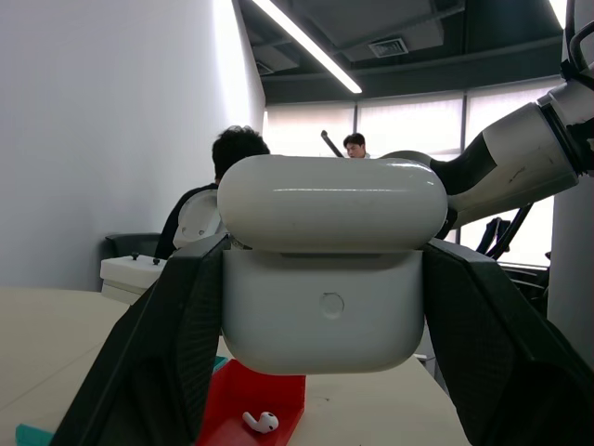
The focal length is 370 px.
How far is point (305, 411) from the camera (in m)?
0.383
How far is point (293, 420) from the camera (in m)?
0.333
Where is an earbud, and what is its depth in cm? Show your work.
Position in the image: (266, 423)
Edges: (245, 422), (277, 422)
Size in the image = 277 − 245 = 32 px
True size ≈ 2.9 cm
Depth = focal length × true size / size in the image = 370 × 2.9 / 32 = 33.5 cm
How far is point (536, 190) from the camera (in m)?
0.269
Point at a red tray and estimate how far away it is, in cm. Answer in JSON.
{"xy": [285, 403], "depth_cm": 34.6}
